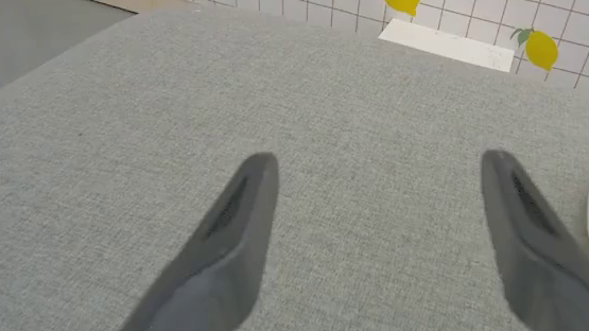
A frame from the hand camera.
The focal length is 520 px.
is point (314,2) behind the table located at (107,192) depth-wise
yes
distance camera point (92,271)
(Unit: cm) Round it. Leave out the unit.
23
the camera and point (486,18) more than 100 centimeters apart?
no
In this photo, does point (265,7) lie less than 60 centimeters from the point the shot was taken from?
no
